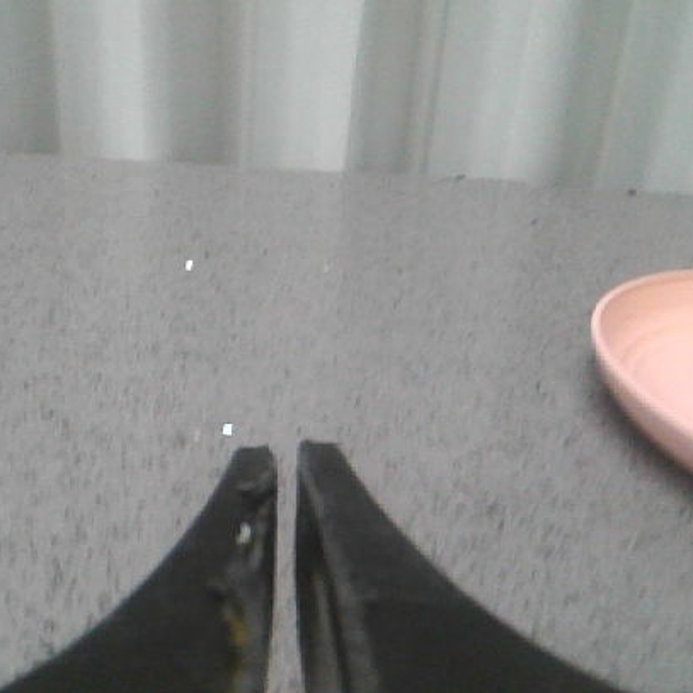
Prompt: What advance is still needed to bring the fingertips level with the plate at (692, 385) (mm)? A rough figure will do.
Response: 220 millimetres

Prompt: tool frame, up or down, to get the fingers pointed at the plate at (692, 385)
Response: down

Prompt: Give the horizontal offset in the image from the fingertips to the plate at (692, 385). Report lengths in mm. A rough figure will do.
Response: 174 millimetres right

